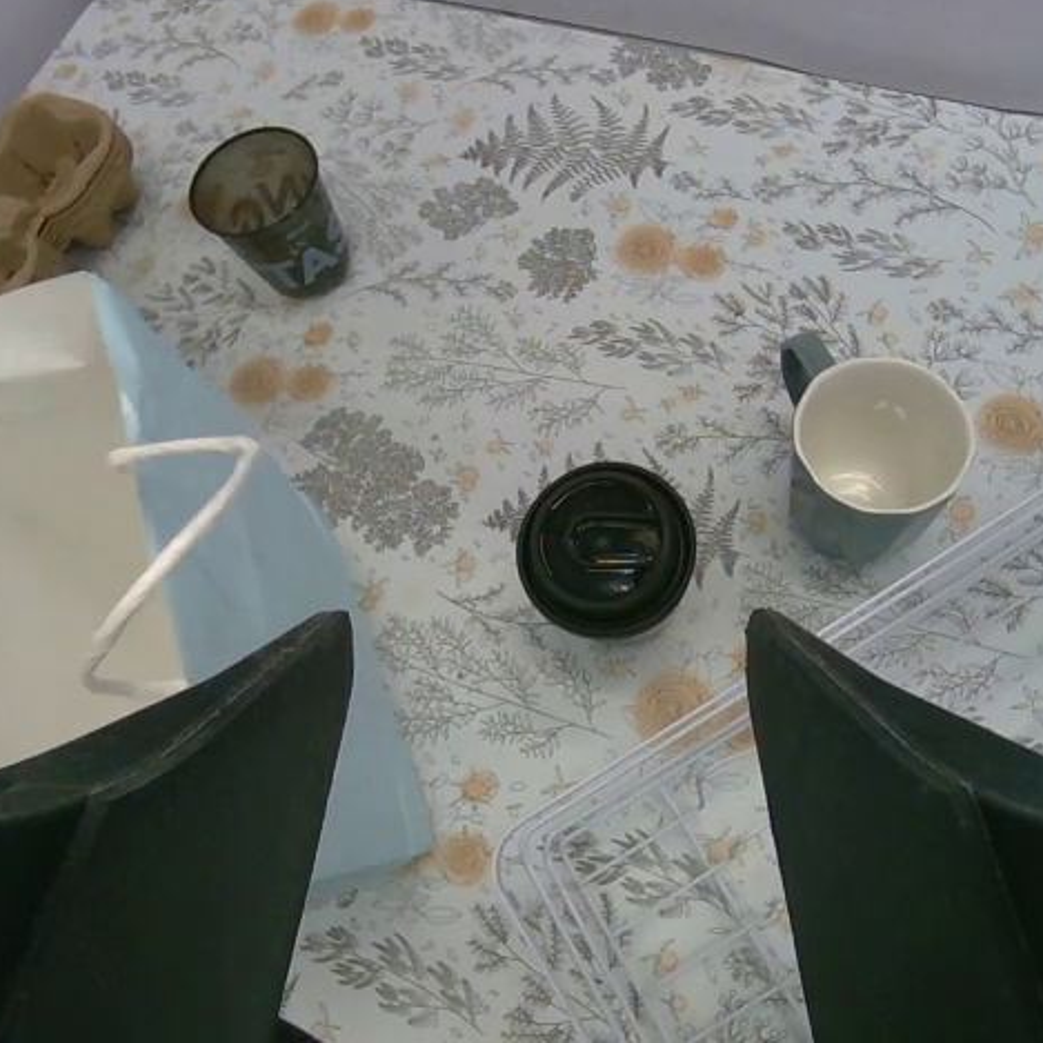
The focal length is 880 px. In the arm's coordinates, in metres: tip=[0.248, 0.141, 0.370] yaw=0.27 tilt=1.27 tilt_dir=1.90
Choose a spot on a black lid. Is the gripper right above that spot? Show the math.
Black lid: at (606, 537)
Spot straight below the gripper: (666, 802)
Gap right in the image ≈ -0.017 m
Gap up in the image ≈ 0.115 m
Image right, in the arm's axes = (cos(yaw), sin(yaw)) = (cos(0.27), sin(0.27)) = (0.964, 0.267)
Image up, in the arm's axes = (-sin(yaw), cos(yaw)) = (-0.267, 0.964)
Move = gap right × image right + gap up × image up = -0.017 × (0.964, 0.267) + 0.115 × (-0.267, 0.964) = (-0.047, 0.106) m
Goal = tip + move = (0.248, 0.141) + (-0.047, 0.106) = (0.201, 0.247) m
Distance to move = √((-0.047)² + 0.106²) = 0.116 m
Lined up (within 0.02 m)? 0.116 ≥ 0.02, so no
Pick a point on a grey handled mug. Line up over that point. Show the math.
Grey handled mug: at (881, 432)
Spot straight below the gripper: (666, 802)
Gap right in the image ≈ 0.119 m
Gap up in the image ≈ 0.165 m
Image right, in the arm's axes = (cos(yaw), sin(yaw)) = (cos(0.27), sin(0.27)) = (0.964, 0.267)
Image up, in the arm's axes = (-sin(yaw), cos(yaw)) = (-0.267, 0.964)
Move = gap right × image right + gap up × image up = 0.119 × (0.964, 0.267) + 0.165 × (-0.267, 0.964) = (0.071, 0.191) m
Goal = tip + move = (0.248, 0.141) + (0.071, 0.191) = (0.319, 0.332) m
Distance to move = √(0.071² + 0.191²) = 0.204 m
Lined up already (within 0.02 m)? 0.204 ≥ 0.02, so no
